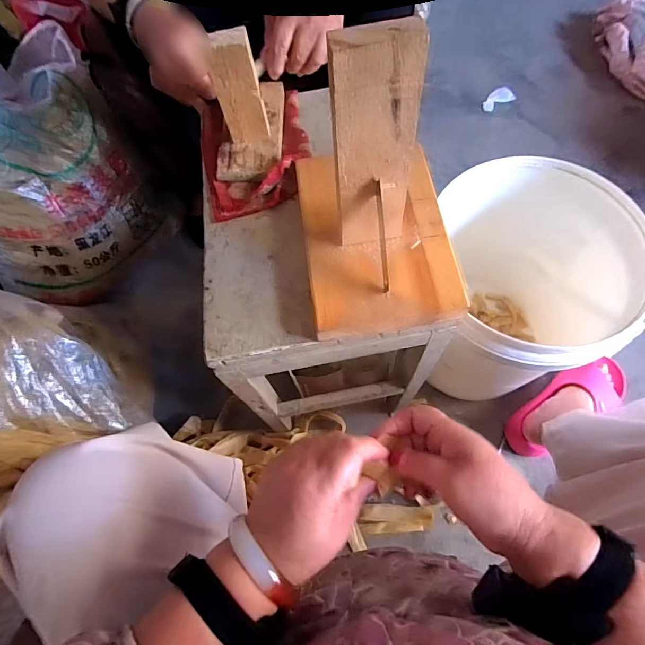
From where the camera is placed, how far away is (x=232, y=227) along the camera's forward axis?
0.470 m

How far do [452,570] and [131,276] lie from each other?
0.878 meters

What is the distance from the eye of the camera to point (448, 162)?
1.054 m

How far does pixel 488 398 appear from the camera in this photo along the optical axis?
2.604 feet

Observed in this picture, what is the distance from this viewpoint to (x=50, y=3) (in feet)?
3.351

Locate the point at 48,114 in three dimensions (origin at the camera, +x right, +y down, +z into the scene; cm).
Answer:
(-49.6, -37.6, 76.2)

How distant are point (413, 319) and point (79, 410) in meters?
0.443

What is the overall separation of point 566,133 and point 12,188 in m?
1.220

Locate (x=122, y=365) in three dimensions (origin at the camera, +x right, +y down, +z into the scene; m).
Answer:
(-0.345, 0.075, 0.725)

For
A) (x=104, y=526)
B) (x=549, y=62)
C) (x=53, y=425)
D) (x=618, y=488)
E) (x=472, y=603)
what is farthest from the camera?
(x=549, y=62)

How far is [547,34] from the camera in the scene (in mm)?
1216

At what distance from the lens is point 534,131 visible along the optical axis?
1.076 metres

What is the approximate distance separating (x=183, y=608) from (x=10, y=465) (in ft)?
1.082

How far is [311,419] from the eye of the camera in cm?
80.5

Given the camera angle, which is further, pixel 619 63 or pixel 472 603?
pixel 619 63

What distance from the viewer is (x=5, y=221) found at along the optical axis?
2.456 ft

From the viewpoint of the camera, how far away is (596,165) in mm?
1006

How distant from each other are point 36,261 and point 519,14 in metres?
1.473

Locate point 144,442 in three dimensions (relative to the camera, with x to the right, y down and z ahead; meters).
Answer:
(-0.180, 0.122, 0.426)

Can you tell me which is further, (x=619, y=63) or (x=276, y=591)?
(x=619, y=63)

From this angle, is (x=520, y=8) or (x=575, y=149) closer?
(x=575, y=149)

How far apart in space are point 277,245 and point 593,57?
1230 millimetres

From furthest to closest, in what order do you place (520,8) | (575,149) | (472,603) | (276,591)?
(520,8)
(575,149)
(472,603)
(276,591)
